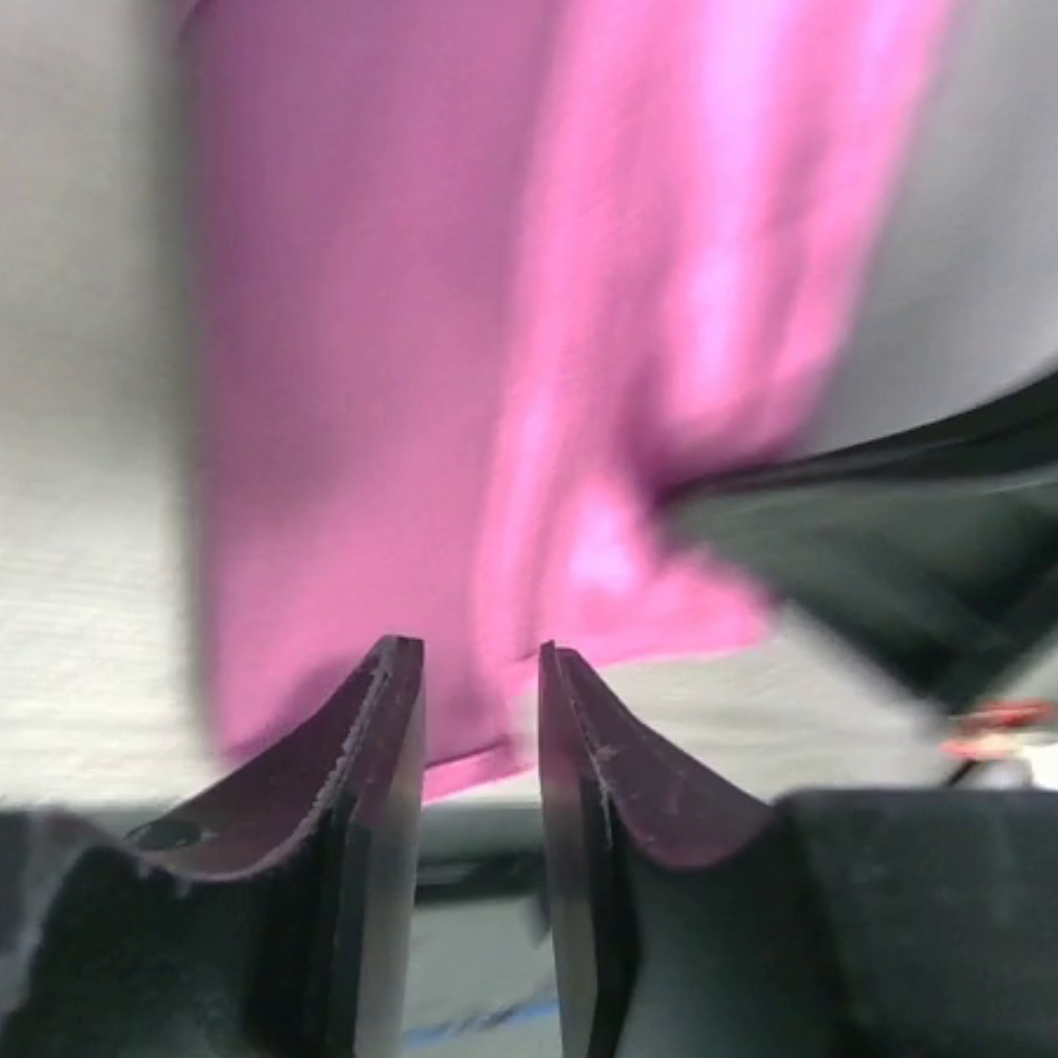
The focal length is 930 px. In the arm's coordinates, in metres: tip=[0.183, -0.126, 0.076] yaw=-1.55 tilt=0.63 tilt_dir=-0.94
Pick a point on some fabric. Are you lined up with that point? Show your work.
Fabric: pixel (534, 233)
Going straight down, the gripper lands at: (329, 510)
Offset right in the image: about 0.047 m
Offset up in the image: about 0.052 m
Image right, in the arm's axes = (cos(yaw), sin(yaw)) = (cos(-1.55), sin(-1.55)) = (0.021, -1.000)
Image up, in the arm's axes = (-sin(yaw), cos(yaw)) = (1.000, 0.021)
Move = offset right * image right + offset up * image up = 0.047 * (0.021, -1.000) + 0.052 * (1.000, 0.021) = (0.053, -0.046) m
New position = tip + move = (0.183, -0.126) + (0.053, -0.046) = (0.236, -0.172) m
Length of the move = sqrt(0.053^2 + (-0.046)^2) = 0.070 m
Lined up (within 0.02 m)? 0.070 >= 0.02, so no
